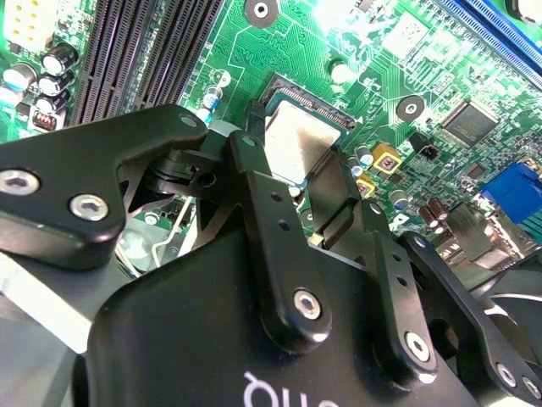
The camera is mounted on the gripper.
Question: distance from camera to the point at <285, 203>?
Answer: about 0.092 m

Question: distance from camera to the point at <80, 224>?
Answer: about 0.061 m

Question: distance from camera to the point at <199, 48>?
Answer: about 0.122 m

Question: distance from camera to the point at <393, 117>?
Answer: about 0.148 m

